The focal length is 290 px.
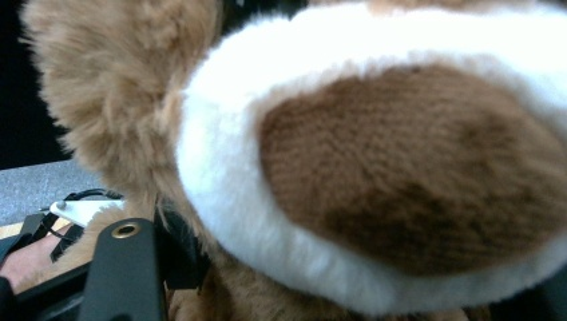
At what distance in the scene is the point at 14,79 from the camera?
93.0 centimetres

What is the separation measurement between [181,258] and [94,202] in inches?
8.97

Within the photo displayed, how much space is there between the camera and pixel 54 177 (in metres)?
1.34

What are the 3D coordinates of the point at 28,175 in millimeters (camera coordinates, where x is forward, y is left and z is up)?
(1324, 1168, -73)

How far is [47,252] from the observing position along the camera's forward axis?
296 millimetres

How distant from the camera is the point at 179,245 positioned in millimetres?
81

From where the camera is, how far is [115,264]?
0.07 m

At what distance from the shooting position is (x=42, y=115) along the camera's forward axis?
103.8 centimetres

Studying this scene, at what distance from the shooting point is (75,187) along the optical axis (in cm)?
133.1

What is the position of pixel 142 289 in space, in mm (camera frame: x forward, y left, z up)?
(60, 29, -27)

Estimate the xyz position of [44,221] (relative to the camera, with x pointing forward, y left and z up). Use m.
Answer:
(0.313, 0.259, -0.067)

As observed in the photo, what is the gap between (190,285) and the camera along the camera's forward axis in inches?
3.19

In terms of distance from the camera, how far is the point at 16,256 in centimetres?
29.3
